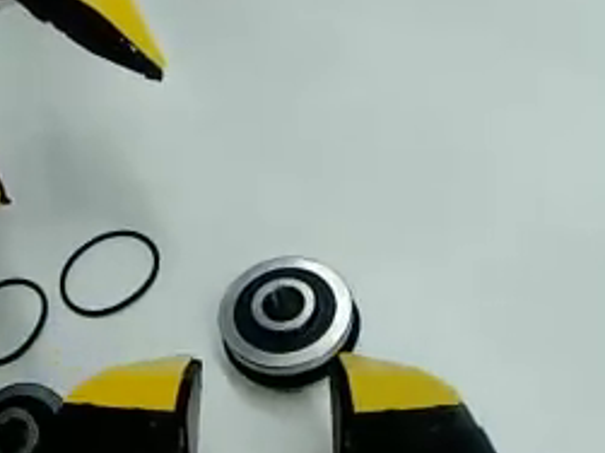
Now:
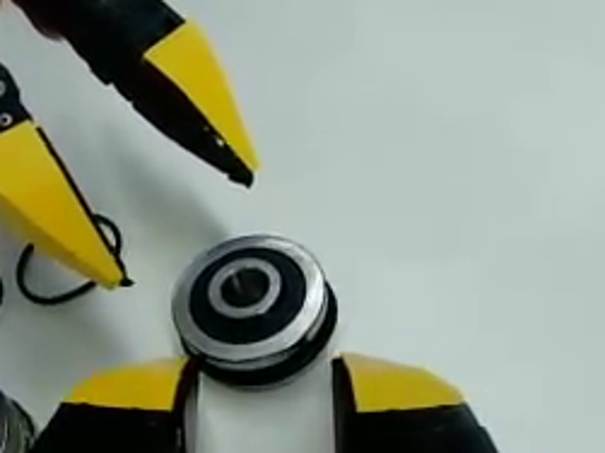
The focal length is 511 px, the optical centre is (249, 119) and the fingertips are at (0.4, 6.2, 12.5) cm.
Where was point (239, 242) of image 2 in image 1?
[276, 262]
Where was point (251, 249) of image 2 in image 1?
[287, 269]
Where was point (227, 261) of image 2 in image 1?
[267, 279]
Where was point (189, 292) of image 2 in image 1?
[233, 307]
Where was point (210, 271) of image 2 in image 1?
[252, 288]
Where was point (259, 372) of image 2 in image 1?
[291, 378]
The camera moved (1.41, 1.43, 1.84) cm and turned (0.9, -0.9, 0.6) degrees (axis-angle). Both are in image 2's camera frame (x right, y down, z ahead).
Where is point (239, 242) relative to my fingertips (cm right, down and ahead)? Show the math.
Match in image 1: (276, 262)
Lens distortion: small
Without the rotation = (276, 262) rotated by (-0.9, 0.9, -0.6) degrees = (286, 271)
Disparity in x = 286 − 239 = 47 px
Pixels from centre = 286 − 249 = 37 px
Depth = (focal length × move right − pixels from centre × move ahead) / disparity = (511 × 1.41 − 37 × 1.84) / 47 = (720.51 − 68.08) / 47 = 652.43 / 47 = 13.9 cm
Right of the camera = (x − centre x) × depth / focal length = (239 − 249) × 13.9 / 511 = -0.3 cm
Down from the camera = (y − centre y) × depth / focal length = (242 − 119) × 13.9 / 511 = 3.3 cm
Offset = (right, down, depth) − fingertips = (-0.3, 3.3, 13.9) − (0.4, 6.2, 12.5) = (-0.7, -2.9, 1.4) cm
If I closed now, would that point be between the fingertips? no
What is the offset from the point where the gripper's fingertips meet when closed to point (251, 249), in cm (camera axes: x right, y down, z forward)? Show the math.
Match in image 1: (287, 269)
Lens distortion: small
Without the rotation = (287, 269) rotated by (-0.9, 0.9, -0.6) degrees = (297, 278)
Disparity in x = 297 − 251 = 46 px
Pixels from centre = 297 − 249 = 48 px
Depth = (focal length × move right − pixels from centre × move ahead) / disparity = (511 × 1.41 − 48 × 1.84) / 46 = (720.51 − 88.32) / 46 = 632.19 / 46 = 13.7 cm
Right of the camera = (x − centre x) × depth / focal length = (251 − 249) × 13.7 / 511 = 0.1 cm
Down from the camera = (y − centre y) × depth / focal length = (249 − 119) × 13.7 / 511 = 3.5 cm
Offset = (right, down, depth) − fingertips = (0.1, 3.5, 13.7) − (0.4, 6.2, 12.5) = (-0.3, -2.7, 1.2) cm
If I closed now, would that point be between the fingertips? no
